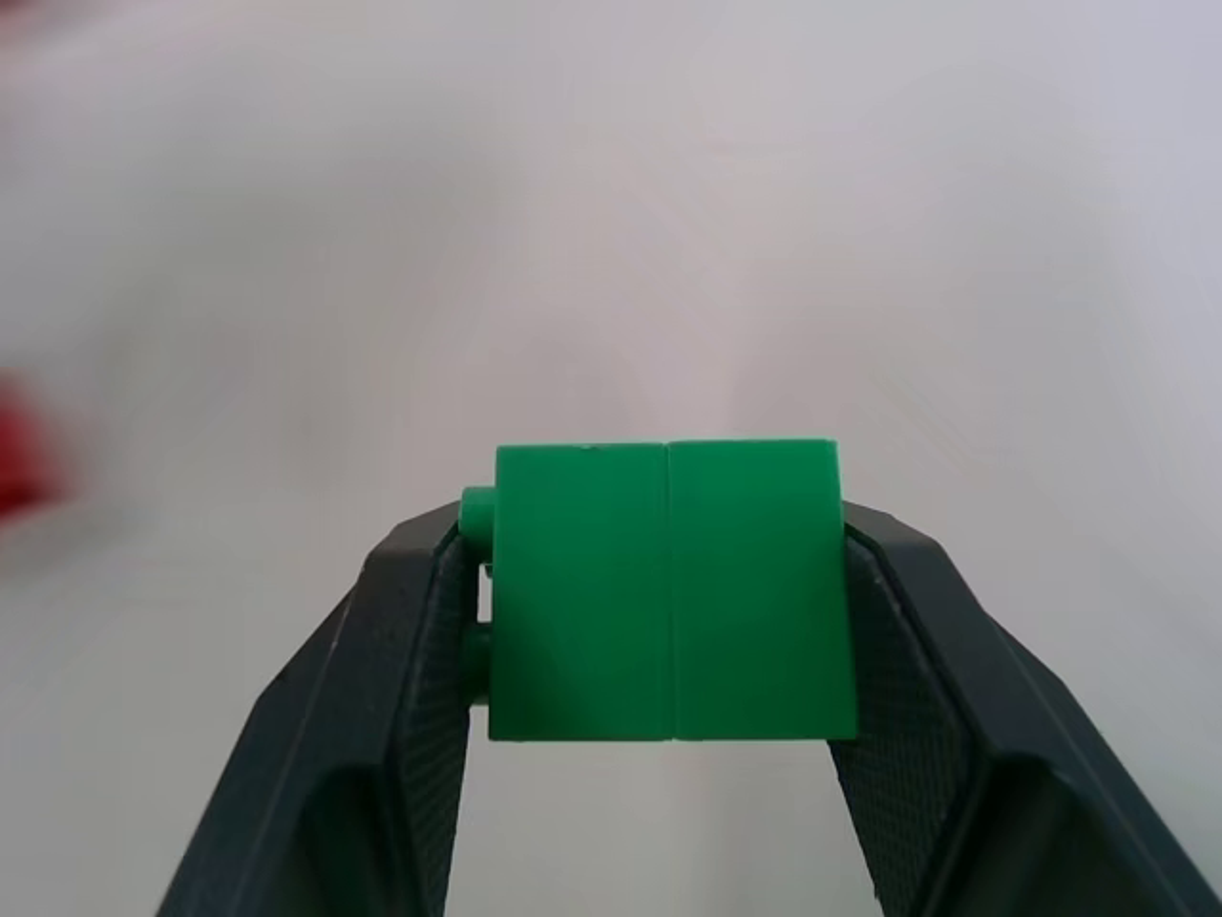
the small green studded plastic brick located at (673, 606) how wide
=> About 4 cm.
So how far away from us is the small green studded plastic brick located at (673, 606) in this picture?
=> 8 cm or so.
